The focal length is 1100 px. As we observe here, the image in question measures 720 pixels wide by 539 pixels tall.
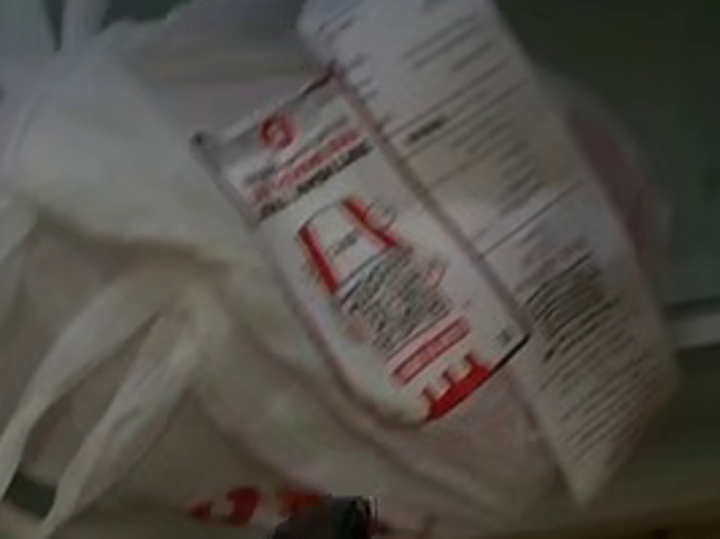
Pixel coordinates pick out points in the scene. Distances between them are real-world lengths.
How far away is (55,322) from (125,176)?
59 millimetres

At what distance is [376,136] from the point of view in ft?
1.033

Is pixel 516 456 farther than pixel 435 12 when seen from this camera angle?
Yes

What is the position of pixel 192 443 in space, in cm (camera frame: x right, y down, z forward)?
(-5.3, 5.6, 35.2)

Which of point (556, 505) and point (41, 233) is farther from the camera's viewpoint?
point (556, 505)

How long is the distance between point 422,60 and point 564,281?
0.262 feet

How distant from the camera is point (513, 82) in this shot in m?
0.305

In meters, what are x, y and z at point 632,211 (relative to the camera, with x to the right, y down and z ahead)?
(0.091, -0.019, 0.359)

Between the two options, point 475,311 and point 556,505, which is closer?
point 475,311

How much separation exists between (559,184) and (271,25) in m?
0.100

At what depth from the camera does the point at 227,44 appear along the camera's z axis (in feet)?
1.072

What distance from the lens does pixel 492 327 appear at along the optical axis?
0.321 meters

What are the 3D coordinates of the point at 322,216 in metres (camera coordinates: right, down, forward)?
(-0.011, -0.015, 0.320)

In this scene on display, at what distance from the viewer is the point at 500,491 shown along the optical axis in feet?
1.156

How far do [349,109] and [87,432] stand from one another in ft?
0.420

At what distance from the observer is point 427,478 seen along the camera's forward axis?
1.137ft

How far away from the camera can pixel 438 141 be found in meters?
0.313

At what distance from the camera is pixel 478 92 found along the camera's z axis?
306 mm

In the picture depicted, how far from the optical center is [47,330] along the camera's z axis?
0.324m

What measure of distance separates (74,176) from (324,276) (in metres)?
0.074
